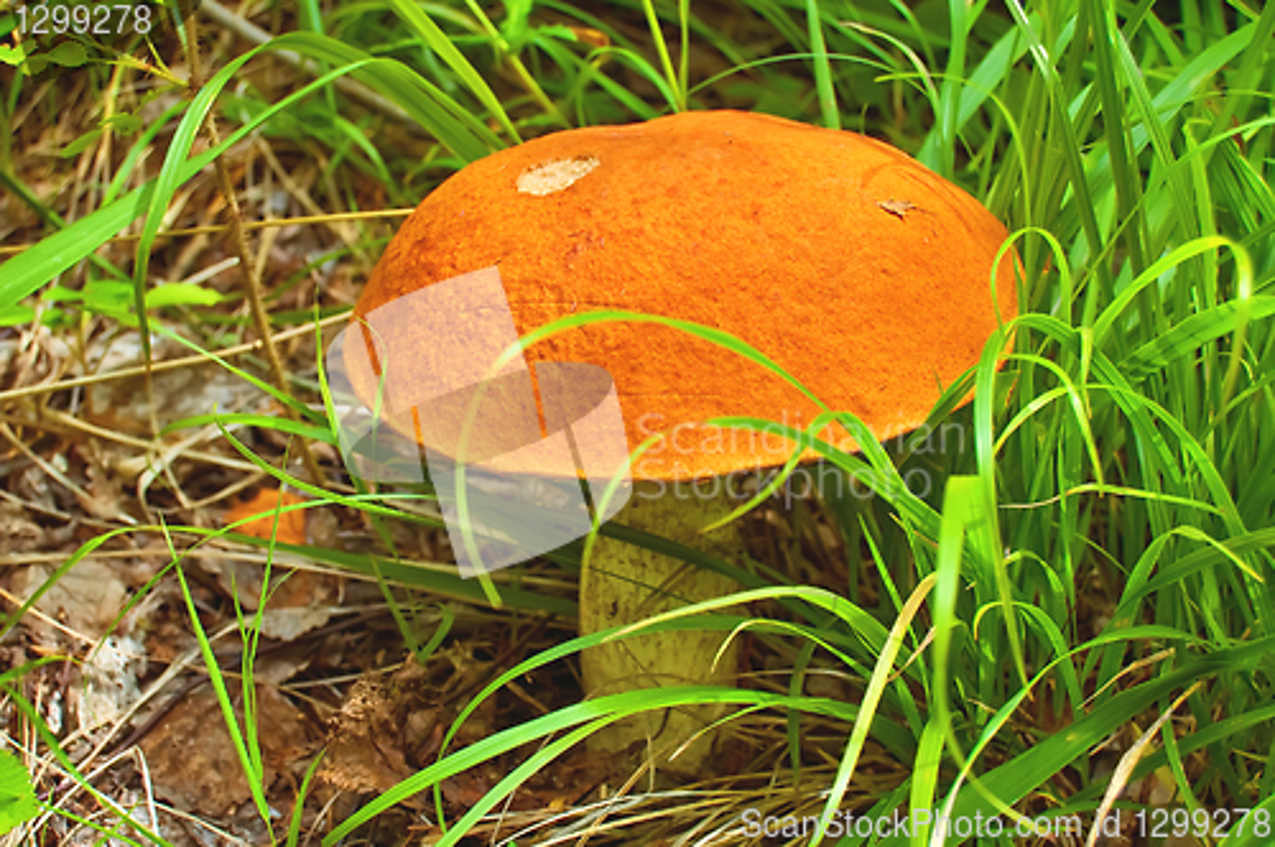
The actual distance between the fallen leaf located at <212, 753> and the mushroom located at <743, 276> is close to 17.1 cm.
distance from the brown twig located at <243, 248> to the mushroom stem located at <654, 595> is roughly 12.8 cm
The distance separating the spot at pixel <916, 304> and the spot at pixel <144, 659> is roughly 20.8 cm.
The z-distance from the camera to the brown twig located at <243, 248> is 27.4 cm.
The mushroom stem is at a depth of 25.9 cm.
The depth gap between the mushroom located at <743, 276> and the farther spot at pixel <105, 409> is 15.1 cm.
